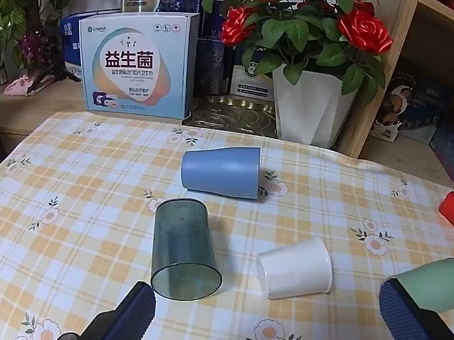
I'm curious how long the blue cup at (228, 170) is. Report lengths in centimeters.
10.6
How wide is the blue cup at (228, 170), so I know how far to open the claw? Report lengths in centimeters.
6.1
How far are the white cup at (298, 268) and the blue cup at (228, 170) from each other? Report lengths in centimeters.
16.0
